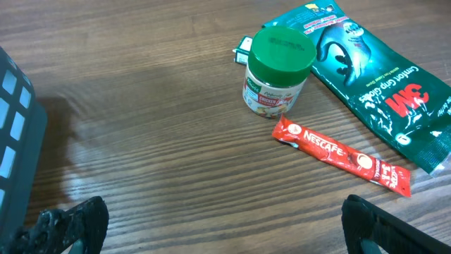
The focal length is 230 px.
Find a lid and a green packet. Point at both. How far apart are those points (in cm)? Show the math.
Lid: pixel (282, 53), depth ≈ 22.3 cm
Green packet: pixel (397, 97), depth ≈ 28.8 cm
Offset in the image plane ≈ 16.6 cm
Depth offset = 28.8 - 22.3 = 6.5 cm
Total distance = √(offset in the image plane² + depth offset²) = √(16.6² + 6.5²) = 17.8 cm
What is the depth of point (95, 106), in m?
0.28
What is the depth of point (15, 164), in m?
0.20
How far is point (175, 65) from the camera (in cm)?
32.1
